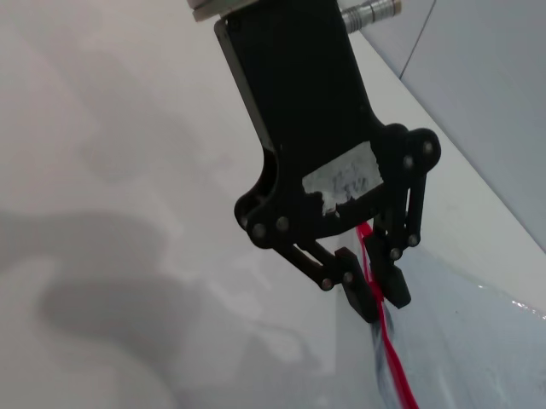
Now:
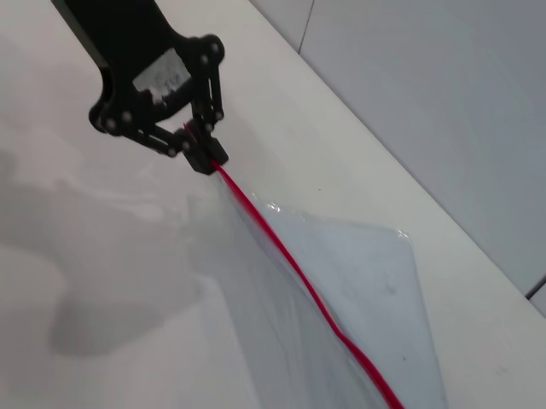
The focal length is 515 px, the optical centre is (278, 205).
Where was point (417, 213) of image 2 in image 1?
[521, 267]
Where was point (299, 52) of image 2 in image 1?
[398, 80]
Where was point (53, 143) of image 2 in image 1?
[156, 162]
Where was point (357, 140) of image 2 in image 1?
[456, 179]
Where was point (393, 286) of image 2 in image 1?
[494, 348]
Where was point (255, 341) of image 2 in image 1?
[346, 393]
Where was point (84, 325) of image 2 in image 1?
[178, 356]
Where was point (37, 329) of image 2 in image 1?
[133, 355]
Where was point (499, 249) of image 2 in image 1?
out of view
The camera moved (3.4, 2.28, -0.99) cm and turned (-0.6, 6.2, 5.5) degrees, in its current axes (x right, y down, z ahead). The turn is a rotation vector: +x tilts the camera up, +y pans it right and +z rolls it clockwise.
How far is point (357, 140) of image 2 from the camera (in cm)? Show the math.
Match in image 1: (456, 179)
Lens distortion: small
Without the rotation = (456, 179) rotated by (0.6, -6.2, -5.5) degrees = (392, 161)
Parallax in x = 392 - 357 = 35 px
Pixels from centre = 392 - 278 = 114 px
Depth = (focal length * move right - pixels from centre * move ahead) / parallax = (515 * 3.4 - 114 * (-0.99)) / 35 = (1751 - (-112.86)) / 35 = 1863.86 / 35 = 53.3 cm
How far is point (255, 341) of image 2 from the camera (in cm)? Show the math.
Match in image 1: (346, 393)
Lens distortion: small
Without the rotation = (346, 393) rotated by (0.6, -6.2, -5.5) degrees = (307, 380)
Parallax in x = 307 - 255 = 52 px
Pixels from centre = 307 - 278 = 29 px
Depth = (focal length * move right - pixels from centre * move ahead) / parallax = (515 * 3.4 - 29 * (-0.99)) / 52 = (1751 - (-28.71)) / 52 = 1779.71 / 52 = 34.2 cm
